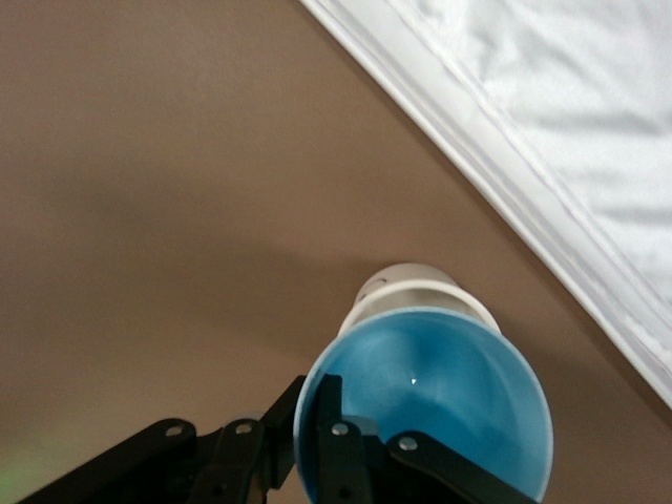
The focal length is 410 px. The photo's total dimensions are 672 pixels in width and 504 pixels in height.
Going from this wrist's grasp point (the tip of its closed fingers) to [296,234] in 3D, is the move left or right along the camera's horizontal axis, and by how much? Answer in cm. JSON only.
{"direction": "left", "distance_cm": 2.2}

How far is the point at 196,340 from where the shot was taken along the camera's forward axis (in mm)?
329

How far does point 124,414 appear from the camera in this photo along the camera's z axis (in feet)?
1.136

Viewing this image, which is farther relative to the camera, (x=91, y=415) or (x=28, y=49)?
(x=91, y=415)

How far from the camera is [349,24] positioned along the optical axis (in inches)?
11.02

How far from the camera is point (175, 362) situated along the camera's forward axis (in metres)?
0.334

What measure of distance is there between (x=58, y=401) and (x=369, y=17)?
401 millimetres

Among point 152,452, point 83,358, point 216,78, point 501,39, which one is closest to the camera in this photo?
point 152,452

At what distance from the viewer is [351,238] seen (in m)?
0.304

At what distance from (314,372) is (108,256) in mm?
264

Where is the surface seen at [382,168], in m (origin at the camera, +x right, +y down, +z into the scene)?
(0.031, -0.064, 0.294)

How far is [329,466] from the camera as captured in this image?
0.318 ft

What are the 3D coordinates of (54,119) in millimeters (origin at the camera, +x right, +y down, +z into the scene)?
(-223, -107, 315)

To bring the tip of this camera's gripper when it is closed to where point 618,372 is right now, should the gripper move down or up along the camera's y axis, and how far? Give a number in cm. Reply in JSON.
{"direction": "down", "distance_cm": 2.3}

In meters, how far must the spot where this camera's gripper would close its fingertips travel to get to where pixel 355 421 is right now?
0.041

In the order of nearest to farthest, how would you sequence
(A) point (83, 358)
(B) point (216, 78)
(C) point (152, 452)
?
1. (C) point (152, 452)
2. (B) point (216, 78)
3. (A) point (83, 358)

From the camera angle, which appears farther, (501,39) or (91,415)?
(91,415)

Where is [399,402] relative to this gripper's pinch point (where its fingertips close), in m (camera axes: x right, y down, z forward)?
(0.039, 0.007, 0.027)

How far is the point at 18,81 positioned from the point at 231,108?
173 mm

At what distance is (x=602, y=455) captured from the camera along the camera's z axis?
0.307m

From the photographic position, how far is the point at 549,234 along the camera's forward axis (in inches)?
11.23

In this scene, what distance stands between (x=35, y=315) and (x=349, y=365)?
30.2cm

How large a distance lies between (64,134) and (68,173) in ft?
0.098

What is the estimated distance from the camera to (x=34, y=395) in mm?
353

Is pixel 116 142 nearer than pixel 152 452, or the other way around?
pixel 152 452

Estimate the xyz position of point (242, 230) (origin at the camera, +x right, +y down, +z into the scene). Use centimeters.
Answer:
(-7.5, -2.0, 31.2)

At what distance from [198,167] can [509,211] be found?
231 millimetres
